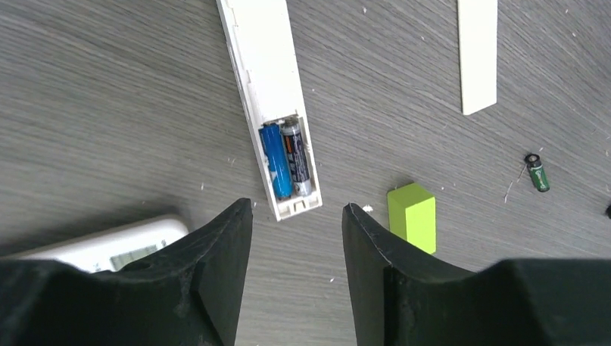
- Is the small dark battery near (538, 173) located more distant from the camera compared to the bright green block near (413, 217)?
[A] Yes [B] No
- [A] Yes
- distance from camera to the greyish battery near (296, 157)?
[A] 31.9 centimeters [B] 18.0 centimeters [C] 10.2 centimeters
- [B] 18.0 centimeters
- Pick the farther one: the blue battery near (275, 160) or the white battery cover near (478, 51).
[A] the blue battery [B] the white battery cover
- [B] the white battery cover
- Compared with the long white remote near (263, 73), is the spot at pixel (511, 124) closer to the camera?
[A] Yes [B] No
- [B] No
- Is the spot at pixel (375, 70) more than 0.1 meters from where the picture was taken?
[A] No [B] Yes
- [B] Yes
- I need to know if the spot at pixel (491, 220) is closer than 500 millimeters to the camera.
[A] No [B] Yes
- [B] Yes
